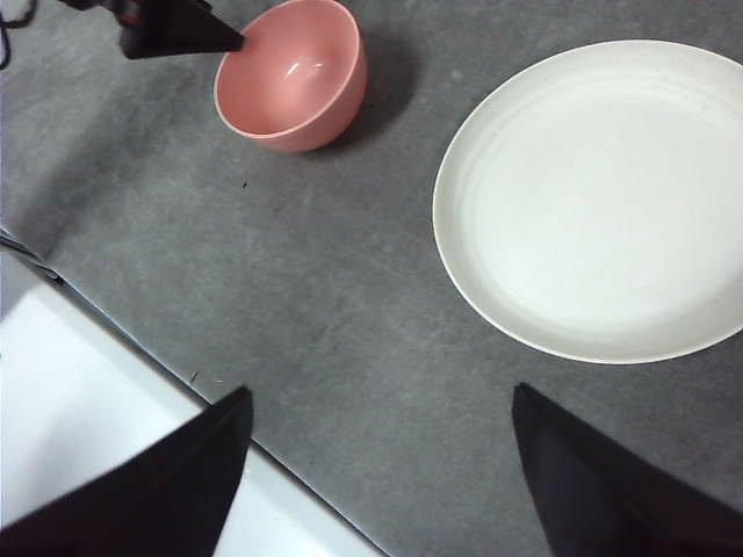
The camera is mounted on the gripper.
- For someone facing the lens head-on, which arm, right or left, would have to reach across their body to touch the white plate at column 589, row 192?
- right
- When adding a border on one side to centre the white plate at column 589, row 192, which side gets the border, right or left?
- right
